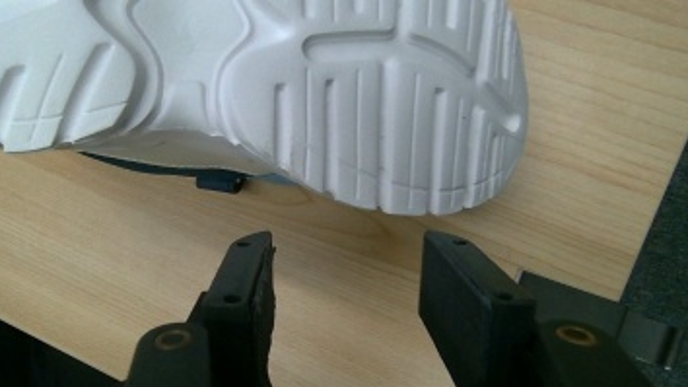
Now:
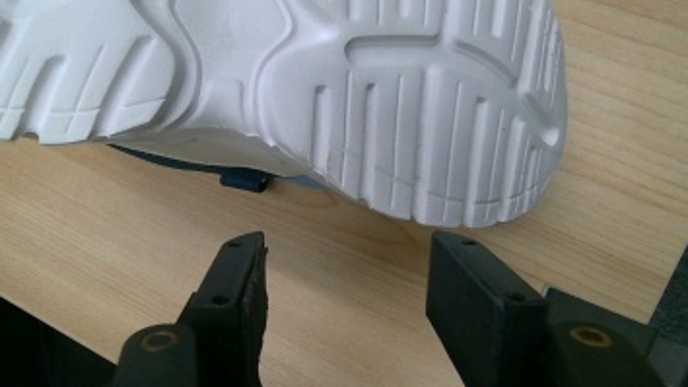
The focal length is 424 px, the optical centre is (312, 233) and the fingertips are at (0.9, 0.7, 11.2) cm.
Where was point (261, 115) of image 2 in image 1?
[224, 115]
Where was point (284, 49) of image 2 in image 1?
[243, 49]
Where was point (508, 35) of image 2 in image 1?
[462, 27]
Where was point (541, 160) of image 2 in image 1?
[504, 146]
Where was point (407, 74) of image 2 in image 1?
[365, 69]
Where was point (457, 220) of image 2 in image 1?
[423, 208]
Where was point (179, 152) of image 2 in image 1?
[150, 157]
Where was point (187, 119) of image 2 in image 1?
[151, 122]
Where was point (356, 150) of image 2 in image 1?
[319, 144]
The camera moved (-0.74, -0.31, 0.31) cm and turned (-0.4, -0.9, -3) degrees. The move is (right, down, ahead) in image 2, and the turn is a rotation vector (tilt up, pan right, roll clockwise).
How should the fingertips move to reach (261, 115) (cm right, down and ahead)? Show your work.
In image 1: (224, 115)
Lens distortion: small
Corrected for the turn = (224, 115) rotated by (0.4, 0.9, 3) degrees = (237, 108)
Parallax in x = 237 - 261 = -24 px
Pixels from centre = 237 - 312 = -75 px
Depth = (focal length * move right - pixels from centre * move ahead) / parallax = (424 * (-0.74) - (-75) * 0.31) / (-24) = (-313.76 - (-23.25)) / (-24) = -290.51 / (-24) = 12.1 cm
Right of the camera = (x - centre x) * depth / focal length = (261 - 312) * 12.1 / 424 = -1.5 cm
Down from the camera = (y - centre y) * depth / focal length = (115 - 233) * 12.1 / 424 = -3.4 cm
From the fingertips = (right, down, depth) - fingertips = (-1.5, -3.4, 12.1) - (0.9, 0.7, 11.2) = (-2.4, -4.1, 0.9) cm
Would the fingertips close on that exact spot? no
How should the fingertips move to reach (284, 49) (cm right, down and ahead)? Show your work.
In image 1: (243, 49)
Lens distortion: small
Corrected for the turn = (243, 49) rotated by (0.4, 0.9, 3) degrees = (259, 43)
Parallax in x = 259 - 284 = -25 px
Pixels from centre = 259 - 312 = -53 px
Depth = (focal length * move right - pixels from centre * move ahead) / parallax = (424 * (-0.74) - (-53) * 0.31) / (-25) = (-313.76 - (-16.43)) / (-25) = -297.33 / (-25) = 11.9 cm
Right of the camera = (x - centre x) * depth / focal length = (284 - 312) * 11.9 / 424 = -0.8 cm
Down from the camera = (y - centre y) * depth / focal length = (49 - 233) * 11.9 / 424 = -5.2 cm
From the fingertips = (right, down, depth) - fingertips = (-0.8, -5.2, 11.9) - (0.9, 0.7, 11.2) = (-1.7, -5.9, 0.7) cm
Would the fingertips close on that exact spot? no
